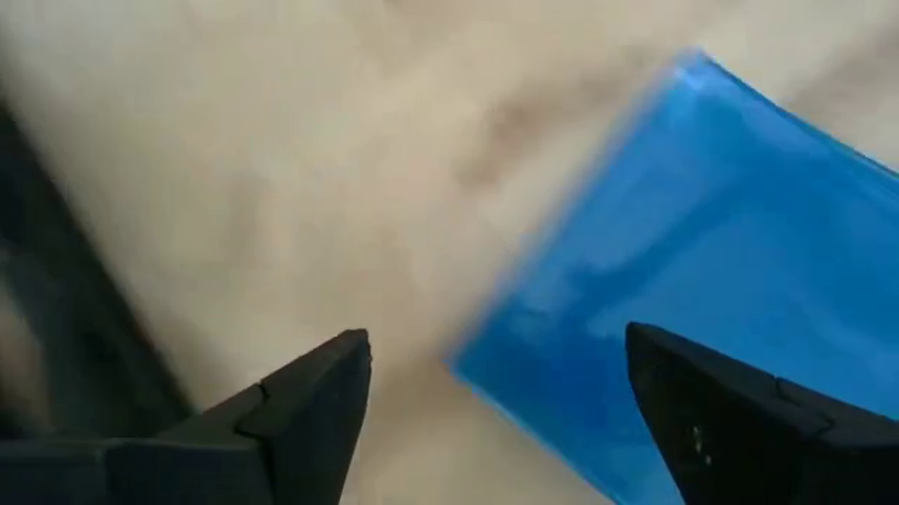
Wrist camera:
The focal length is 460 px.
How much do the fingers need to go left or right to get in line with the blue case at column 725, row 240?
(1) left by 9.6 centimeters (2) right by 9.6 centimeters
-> (2) right by 9.6 centimeters
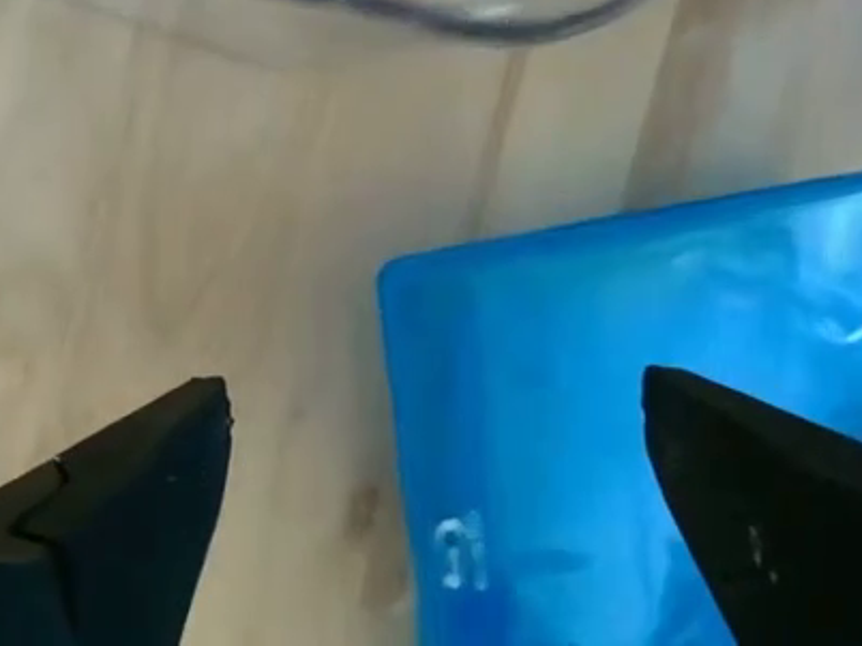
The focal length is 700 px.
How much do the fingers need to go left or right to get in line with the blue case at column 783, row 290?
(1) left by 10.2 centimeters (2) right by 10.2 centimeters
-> (2) right by 10.2 centimeters
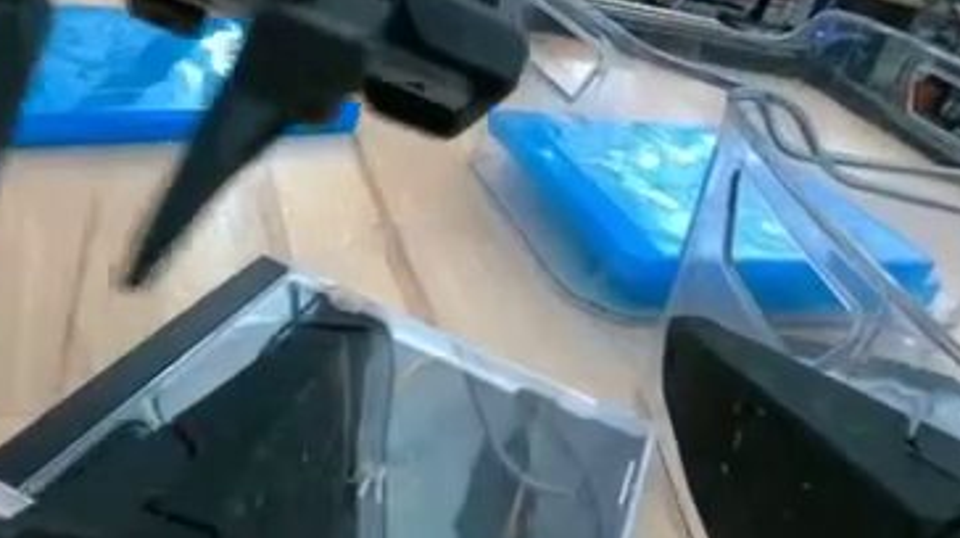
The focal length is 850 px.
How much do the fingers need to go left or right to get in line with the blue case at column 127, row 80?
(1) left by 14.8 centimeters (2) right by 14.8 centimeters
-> (1) left by 14.8 centimeters
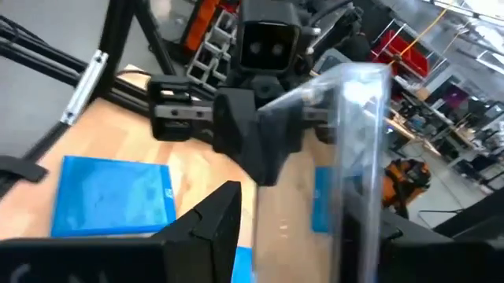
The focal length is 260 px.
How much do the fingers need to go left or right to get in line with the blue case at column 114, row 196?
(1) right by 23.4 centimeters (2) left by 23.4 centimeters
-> (2) left by 23.4 centimeters
